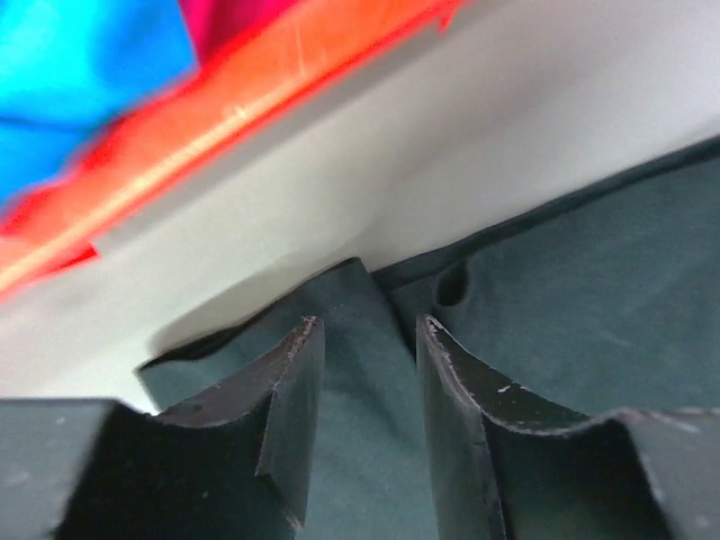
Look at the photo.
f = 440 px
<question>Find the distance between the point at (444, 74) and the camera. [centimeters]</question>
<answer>Roughly 15.0 centimeters from the viewpoint.</answer>
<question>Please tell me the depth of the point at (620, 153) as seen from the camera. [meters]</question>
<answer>I'd say 0.152 meters.</answer>
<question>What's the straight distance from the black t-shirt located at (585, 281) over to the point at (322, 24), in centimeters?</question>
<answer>Best guess: 13.1 centimeters.</answer>
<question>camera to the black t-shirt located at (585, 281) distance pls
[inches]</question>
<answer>6.4 inches, roughly.</answer>
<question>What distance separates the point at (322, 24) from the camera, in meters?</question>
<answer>I'd estimate 0.079 meters.</answer>
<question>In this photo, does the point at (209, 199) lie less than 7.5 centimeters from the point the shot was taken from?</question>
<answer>no</answer>
